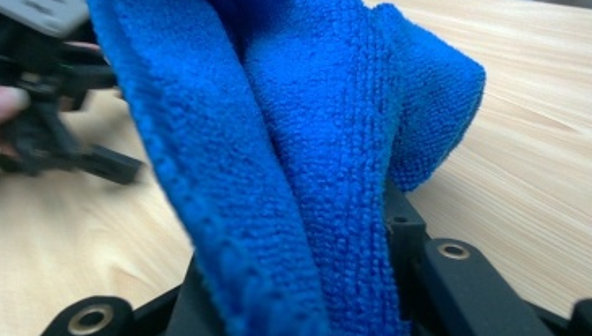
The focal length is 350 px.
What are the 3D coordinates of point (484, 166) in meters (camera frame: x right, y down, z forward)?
(0.122, -0.001, 0.231)

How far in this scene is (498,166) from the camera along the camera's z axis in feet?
0.751

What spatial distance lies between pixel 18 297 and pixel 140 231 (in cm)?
8.0

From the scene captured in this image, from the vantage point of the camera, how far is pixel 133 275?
211 millimetres

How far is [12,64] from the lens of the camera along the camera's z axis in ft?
0.780

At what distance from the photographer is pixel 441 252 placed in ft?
0.233

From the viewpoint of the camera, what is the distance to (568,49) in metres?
0.309

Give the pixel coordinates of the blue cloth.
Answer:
(284,140)

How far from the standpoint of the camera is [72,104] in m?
0.293

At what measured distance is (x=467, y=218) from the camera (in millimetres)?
205

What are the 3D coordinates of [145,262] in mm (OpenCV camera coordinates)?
(-95, 59, 217)

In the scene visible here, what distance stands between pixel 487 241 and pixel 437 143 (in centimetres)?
8.1

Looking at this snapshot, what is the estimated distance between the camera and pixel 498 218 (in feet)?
0.661

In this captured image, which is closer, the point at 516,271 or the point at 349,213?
the point at 349,213

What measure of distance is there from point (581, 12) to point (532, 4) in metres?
0.044

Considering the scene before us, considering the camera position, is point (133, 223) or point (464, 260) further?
point (133, 223)

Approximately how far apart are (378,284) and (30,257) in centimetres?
26.0

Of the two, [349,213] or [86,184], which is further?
[86,184]
